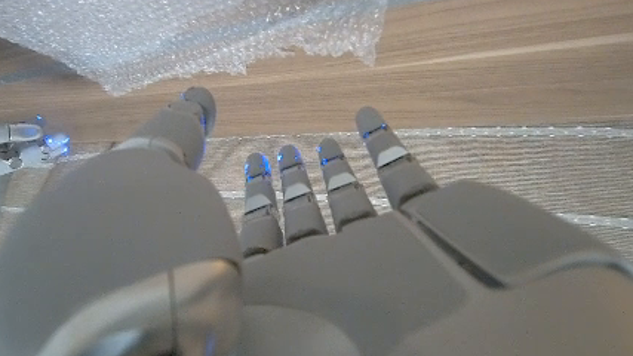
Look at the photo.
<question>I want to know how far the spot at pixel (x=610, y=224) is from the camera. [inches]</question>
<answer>around 18.3 inches</answer>
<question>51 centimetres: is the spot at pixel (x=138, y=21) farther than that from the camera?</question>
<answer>no</answer>
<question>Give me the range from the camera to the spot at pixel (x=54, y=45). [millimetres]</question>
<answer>around 360 millimetres</answer>
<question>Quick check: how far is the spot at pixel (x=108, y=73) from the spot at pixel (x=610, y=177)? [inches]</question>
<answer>around 26.4 inches</answer>
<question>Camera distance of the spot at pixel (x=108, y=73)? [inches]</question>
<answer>around 16.5 inches</answer>
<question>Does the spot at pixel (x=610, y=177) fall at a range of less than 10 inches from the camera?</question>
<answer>no</answer>
